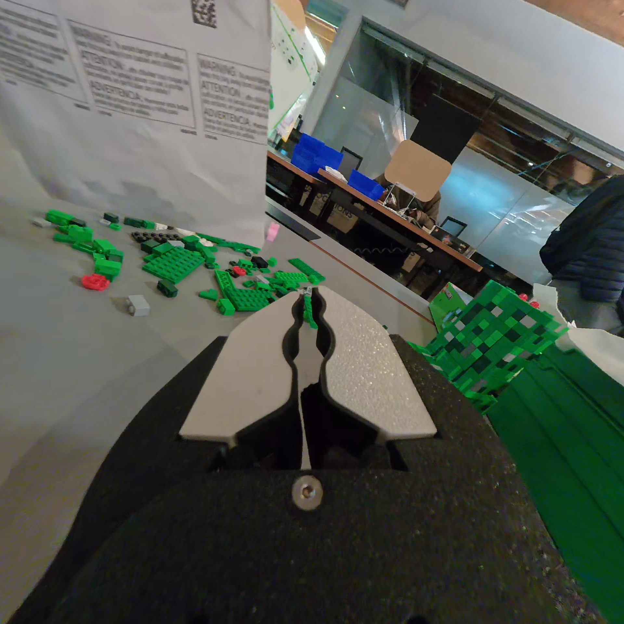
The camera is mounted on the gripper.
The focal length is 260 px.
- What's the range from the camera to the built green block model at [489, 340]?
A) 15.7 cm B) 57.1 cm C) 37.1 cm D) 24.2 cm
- D
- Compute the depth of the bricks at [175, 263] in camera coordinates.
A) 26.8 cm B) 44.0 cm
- A
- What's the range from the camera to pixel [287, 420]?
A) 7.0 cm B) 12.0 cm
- A
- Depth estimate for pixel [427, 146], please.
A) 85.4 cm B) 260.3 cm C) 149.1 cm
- C
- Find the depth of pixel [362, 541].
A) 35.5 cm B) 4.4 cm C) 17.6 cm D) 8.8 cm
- B
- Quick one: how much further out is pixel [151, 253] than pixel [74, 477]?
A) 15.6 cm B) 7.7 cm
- A
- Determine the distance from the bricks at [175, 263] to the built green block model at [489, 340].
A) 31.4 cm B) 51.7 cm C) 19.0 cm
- A
